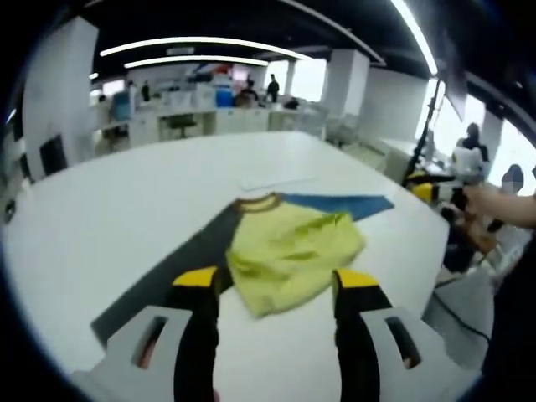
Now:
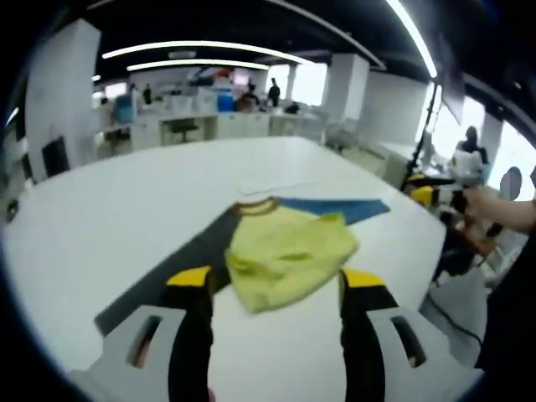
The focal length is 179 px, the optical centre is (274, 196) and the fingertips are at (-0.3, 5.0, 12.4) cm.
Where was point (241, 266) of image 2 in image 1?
[243, 266]
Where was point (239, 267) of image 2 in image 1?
[241, 268]
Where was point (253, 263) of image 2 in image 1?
[255, 263]
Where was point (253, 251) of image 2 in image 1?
[255, 250]
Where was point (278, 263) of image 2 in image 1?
[282, 263]
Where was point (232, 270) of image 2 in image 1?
[234, 271]
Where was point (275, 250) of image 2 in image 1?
[278, 249]
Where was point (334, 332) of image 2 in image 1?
[329, 333]
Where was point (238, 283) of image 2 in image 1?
[240, 285]
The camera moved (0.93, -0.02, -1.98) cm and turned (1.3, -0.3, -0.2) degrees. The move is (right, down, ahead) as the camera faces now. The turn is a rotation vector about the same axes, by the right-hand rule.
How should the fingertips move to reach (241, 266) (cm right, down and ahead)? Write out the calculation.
In image 1: (243, 266)
Lens distortion: small
With the camera's turn undone = (243, 266) rotated by (-1.3, 0.3, 0.2) degrees = (243, 271)
Shift in y = 271 - 266 = 5 px, too small to triangulate
Depth by eye ≈ 30.8 cm
Right of the camera ≈ -6.2 cm
Down from the camera ≈ 12.9 cm
Offset = (right, down, depth) - fingertips = (-6.2, 12.9, 30.8) - (-0.3, 5.0, 12.4) = (-5.9, 7.9, 18.4) cm
Would closing now pinch that exact spot? no
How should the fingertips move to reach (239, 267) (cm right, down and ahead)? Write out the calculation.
In image 1: (241, 268)
Lens distortion: small
With the camera's turn undone = (241, 268) rotated by (-1.3, 0.3, 0.2) degrees = (241, 273)
Shift in y = 273 - 267 = 6 px, too small to triangulate
Depth by eye ≈ 30.5 cm
Right of the camera ≈ -6.4 cm
Down from the camera ≈ 13.1 cm
Offset = (right, down, depth) - fingertips = (-6.4, 13.1, 30.5) - (-0.3, 5.0, 12.4) = (-6.1, 8.1, 18.1) cm
Would closing now pinch that exact spot? no
